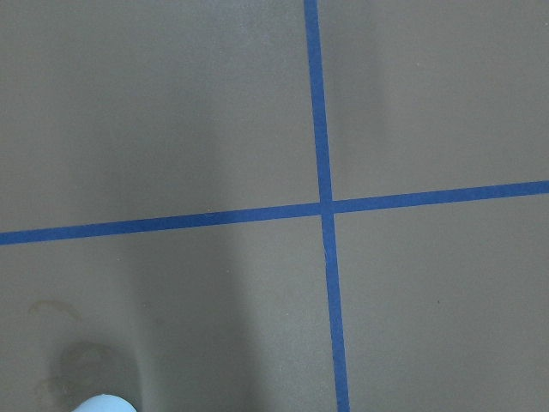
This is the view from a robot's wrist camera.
What's the straight distance from the surface at (221, 342) over to the surface at (4, 53)?
a. 16.6 centimetres
b. 9.7 centimetres
c. 28.4 centimetres

c

How far away does the surface at (4, 53) sit from the point where this was shot?
a. 15.2 centimetres
b. 30.5 centimetres

b

In this photo, does the surface at (268, 236) lie less than 50 centimetres from the point the shot was taken from?
a. No
b. Yes

b

